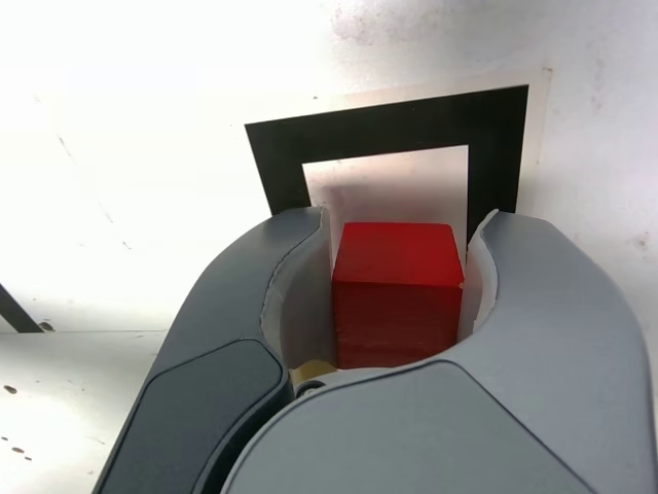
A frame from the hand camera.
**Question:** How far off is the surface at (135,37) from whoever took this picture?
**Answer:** ~0.134 meters

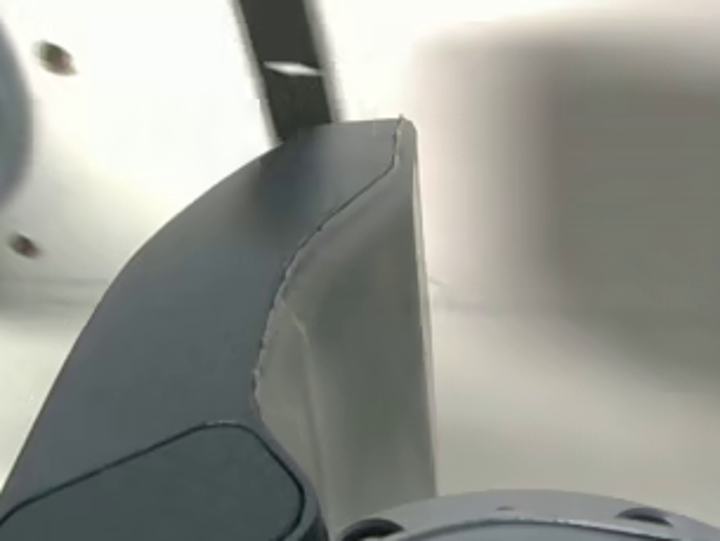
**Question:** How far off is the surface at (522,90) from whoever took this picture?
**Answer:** ~0.195 meters

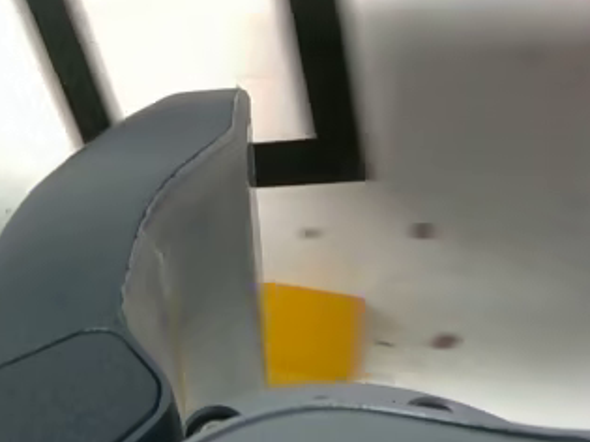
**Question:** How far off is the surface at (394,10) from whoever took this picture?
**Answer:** ~0.200 meters

